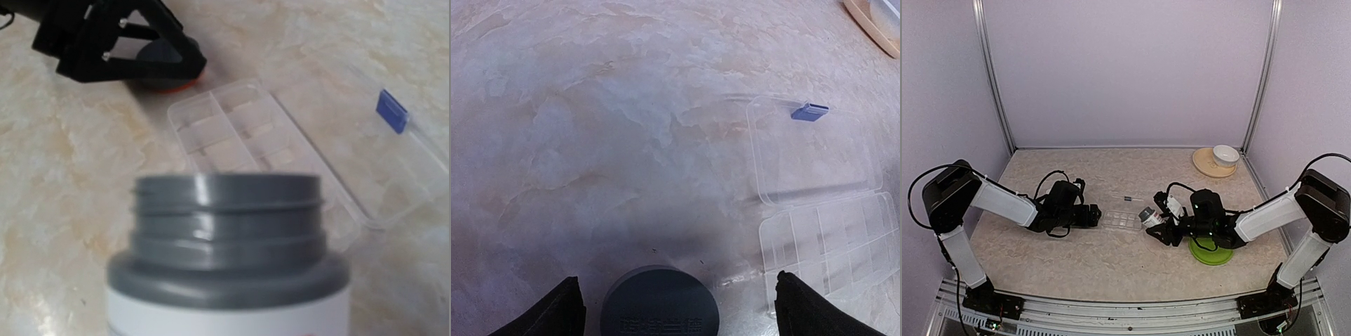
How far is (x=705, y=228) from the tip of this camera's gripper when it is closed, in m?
0.040

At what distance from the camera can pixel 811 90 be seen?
18.9 cm

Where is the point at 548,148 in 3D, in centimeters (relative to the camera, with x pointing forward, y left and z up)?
(12.1, 6.8, 1.1)

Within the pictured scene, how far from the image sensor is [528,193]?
0.362 feet

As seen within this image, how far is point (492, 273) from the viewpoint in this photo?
0.092m

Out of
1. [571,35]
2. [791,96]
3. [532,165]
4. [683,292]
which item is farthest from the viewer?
[791,96]

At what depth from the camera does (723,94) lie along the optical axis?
16.0 cm

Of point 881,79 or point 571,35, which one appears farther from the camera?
point 881,79

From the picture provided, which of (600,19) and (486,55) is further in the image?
(600,19)

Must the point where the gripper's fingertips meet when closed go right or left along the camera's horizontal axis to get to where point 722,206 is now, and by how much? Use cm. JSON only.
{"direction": "right", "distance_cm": 2.4}

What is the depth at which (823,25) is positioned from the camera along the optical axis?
0.255m

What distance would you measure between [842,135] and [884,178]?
6.9 centimetres

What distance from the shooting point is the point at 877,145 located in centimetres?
19.3

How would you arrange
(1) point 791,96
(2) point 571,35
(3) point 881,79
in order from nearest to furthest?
1. (2) point 571,35
2. (1) point 791,96
3. (3) point 881,79

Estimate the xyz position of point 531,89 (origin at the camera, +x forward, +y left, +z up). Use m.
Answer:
(0.130, 0.089, 0.049)

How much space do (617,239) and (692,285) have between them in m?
0.043

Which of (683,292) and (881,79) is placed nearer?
(683,292)

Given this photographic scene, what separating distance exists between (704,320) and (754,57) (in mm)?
188

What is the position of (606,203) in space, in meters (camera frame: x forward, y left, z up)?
(0.119, 0.034, -0.018)

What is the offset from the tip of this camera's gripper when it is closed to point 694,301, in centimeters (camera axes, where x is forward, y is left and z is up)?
(-0.4, -0.6, -0.4)

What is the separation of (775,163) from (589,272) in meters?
0.124

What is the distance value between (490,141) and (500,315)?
9.5 centimetres

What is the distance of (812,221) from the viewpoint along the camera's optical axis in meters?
0.143

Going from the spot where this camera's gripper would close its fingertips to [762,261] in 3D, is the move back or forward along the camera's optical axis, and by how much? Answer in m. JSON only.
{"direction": "forward", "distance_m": 0.032}

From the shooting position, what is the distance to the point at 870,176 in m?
0.174

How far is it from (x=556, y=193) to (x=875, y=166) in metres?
0.255

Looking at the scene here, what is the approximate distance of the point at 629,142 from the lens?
133 mm
